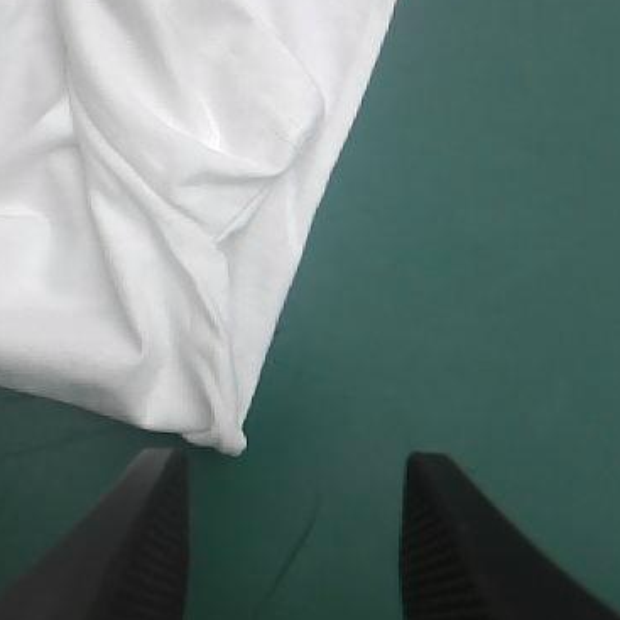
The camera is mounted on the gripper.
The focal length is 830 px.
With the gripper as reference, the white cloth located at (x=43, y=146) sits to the left.
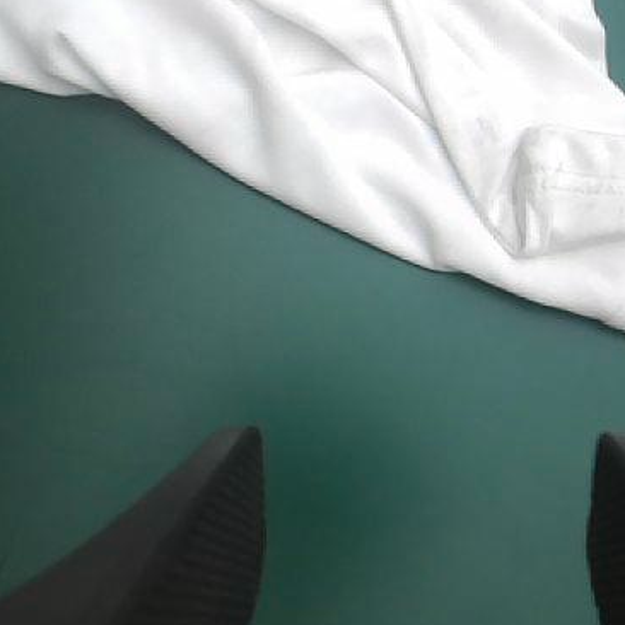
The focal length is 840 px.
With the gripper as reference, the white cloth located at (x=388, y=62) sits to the left.
